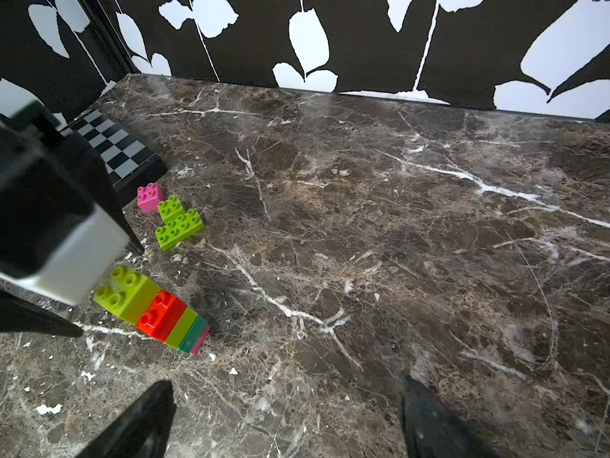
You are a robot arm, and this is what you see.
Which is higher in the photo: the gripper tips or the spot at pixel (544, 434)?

the gripper tips

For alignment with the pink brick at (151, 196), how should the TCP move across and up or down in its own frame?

20.3cm left and 3.1cm down

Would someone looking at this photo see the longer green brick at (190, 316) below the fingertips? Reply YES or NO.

NO

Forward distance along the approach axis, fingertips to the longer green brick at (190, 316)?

11.4cm

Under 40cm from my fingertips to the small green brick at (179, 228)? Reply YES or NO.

YES

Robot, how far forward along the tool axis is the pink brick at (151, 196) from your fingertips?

31.5cm

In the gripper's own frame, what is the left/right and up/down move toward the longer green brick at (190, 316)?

8.4cm left and 6.9cm down

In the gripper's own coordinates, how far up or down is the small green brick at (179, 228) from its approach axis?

6.1cm down

